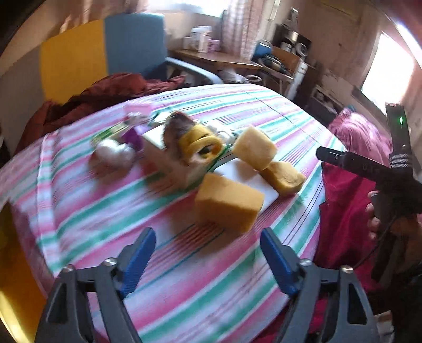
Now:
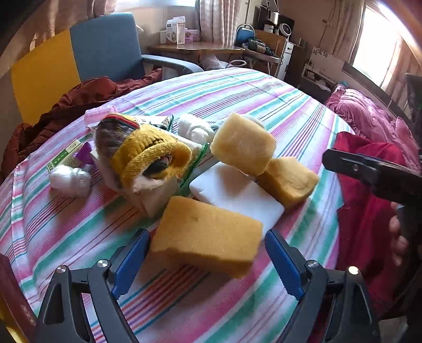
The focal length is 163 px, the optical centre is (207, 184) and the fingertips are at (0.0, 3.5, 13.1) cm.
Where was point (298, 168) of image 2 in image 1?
[291, 169]
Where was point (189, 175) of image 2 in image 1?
[214, 164]
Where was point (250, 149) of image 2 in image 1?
[259, 151]
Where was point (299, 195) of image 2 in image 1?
[289, 186]
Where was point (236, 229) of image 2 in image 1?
[249, 194]
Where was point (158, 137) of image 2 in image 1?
[207, 132]
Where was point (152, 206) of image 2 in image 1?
[189, 179]
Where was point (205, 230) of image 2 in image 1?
[231, 192]
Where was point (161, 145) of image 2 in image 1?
[210, 137]
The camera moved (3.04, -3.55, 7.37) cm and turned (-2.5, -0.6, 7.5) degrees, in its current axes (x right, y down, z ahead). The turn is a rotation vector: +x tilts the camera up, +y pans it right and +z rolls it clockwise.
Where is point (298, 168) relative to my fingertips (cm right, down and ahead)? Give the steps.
In image 1: (291, 169)
Lens distortion: too large to triangulate
Depth ~ 17.7 cm
Right of the camera ~ 11.1 cm
Down from the camera ~ -2.0 cm
From the fingertips = (right, down, depth) - fingertips = (11.1, -2.0, 17.7) - (0.0, 3.5, 13.1) = (11.1, -5.5, 4.6) cm
Is that point where the fingertips would close? no
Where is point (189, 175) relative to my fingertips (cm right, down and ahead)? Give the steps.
In image 1: (214, 164)
Lens distortion: small
Corrected for the turn = (214, 164) rotated by (2.5, 0.6, -7.5) degrees = (213, 156)
Shift in x = 213 - 189 = 24 px
Pixels from centre = 213 - 207 = 6 px
Depth = (focal length * move right - pixels from centre * move ahead) / shift = (163 * 3.04 - 6 * 7.37) / 24 = (495.52 - 44.22) / 24 = 451.3 / 24 = 18.8 cm
Right of the camera = (x - centre x) * depth / focal length = (189 - 207) * 18.8 / 163 = -2.1 cm
Down from the camera = (y - centre y) * depth / focal length = (175 - 184) * 18.8 / 163 = -1.0 cm
From the fingertips = (right, down, depth) - fingertips = (-2.1, -1.0, 18.8) - (0.0, 3.5, 13.1) = (-2.1, -4.5, 5.7) cm
Is that point where the fingertips would close? no
